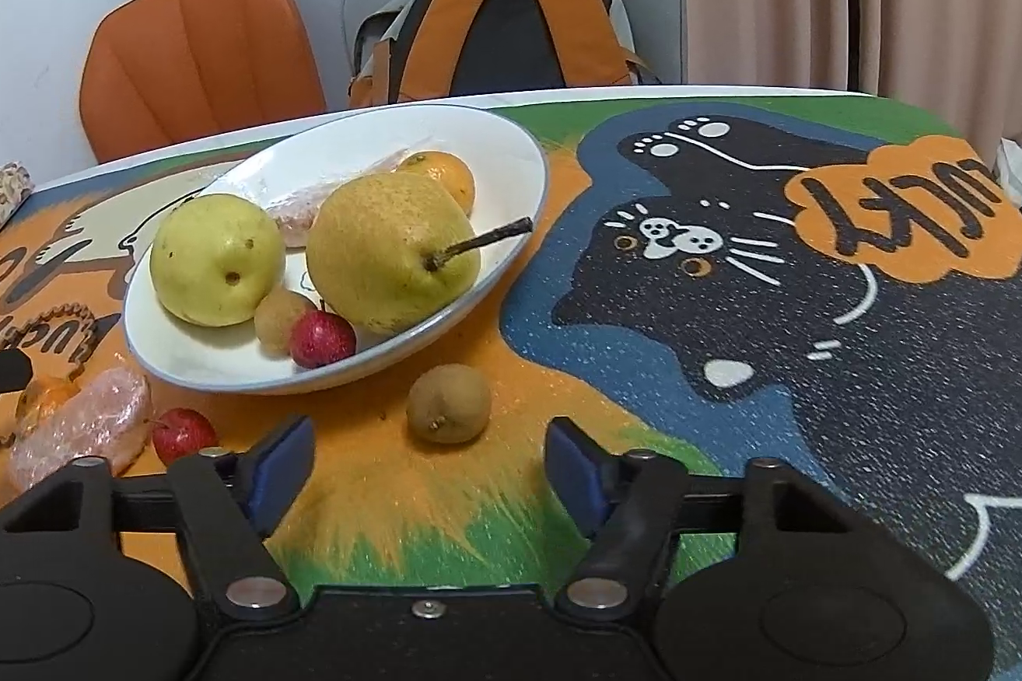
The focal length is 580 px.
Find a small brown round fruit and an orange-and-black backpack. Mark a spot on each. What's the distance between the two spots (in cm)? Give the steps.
Small brown round fruit: at (448, 403), depth ≈ 18.1 cm
Orange-and-black backpack: at (491, 23), depth ≈ 60.7 cm
Offset in the image plane ≈ 33.9 cm
Depth offset = 60.7 - 18.1 = 42.6 cm
Total distance = √(offset in the image plane² + depth offset²) = √(33.9² + 42.6²) = 54.4 cm
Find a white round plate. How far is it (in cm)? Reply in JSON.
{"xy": [504, 157], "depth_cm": 26.7}
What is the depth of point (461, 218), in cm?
19.0
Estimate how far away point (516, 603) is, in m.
0.056
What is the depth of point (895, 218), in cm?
20.6
